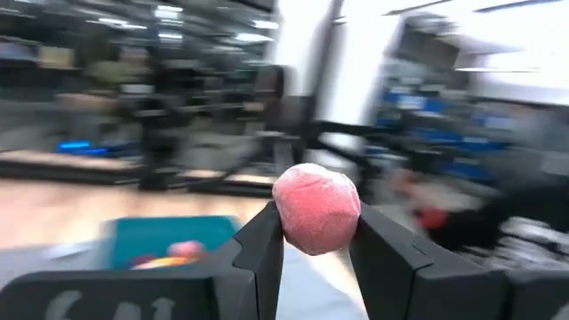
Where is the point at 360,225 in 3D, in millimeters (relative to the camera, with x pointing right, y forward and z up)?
(22, 88, -19)

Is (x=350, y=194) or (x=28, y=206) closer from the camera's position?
(x=350, y=194)

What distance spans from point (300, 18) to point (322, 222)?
12.867 feet

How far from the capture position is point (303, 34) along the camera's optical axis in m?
3.568

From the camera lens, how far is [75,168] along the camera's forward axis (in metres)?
0.678

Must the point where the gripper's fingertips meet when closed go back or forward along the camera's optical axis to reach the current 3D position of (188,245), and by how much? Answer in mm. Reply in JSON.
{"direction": "forward", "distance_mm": 338}

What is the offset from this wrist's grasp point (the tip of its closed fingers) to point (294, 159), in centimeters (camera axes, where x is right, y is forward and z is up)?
(1.0, 69.1, 2.8)

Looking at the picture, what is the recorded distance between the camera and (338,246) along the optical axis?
0.318 ft

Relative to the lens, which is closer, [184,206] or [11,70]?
[184,206]

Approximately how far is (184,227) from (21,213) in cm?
28.9

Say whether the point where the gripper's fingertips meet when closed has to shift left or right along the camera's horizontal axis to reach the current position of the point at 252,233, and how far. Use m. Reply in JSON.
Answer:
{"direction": "left", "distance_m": 0.019}

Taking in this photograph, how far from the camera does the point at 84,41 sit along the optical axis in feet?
10.157

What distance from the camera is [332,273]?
52.7cm

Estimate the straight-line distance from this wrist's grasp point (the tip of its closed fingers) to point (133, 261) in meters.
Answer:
0.401

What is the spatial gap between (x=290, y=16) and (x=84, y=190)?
356.2cm

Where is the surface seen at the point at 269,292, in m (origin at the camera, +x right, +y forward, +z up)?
(-0.004, 0.073, -0.033)

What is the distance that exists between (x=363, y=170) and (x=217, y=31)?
11.308 ft

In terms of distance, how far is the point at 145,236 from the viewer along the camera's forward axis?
1.408 feet

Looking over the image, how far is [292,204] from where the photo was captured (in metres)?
0.095

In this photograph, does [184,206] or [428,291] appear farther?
[184,206]

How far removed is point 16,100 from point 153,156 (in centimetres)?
346.0

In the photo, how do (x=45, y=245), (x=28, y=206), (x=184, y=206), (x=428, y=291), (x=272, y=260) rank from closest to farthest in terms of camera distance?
(x=428, y=291), (x=272, y=260), (x=45, y=245), (x=28, y=206), (x=184, y=206)

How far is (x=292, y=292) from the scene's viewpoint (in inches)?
17.74

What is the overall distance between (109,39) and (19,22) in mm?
829

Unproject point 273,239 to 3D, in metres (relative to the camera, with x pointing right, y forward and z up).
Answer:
(-0.004, 0.077, -0.020)

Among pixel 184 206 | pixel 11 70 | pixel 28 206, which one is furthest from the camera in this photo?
pixel 11 70

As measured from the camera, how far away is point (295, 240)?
0.315ft
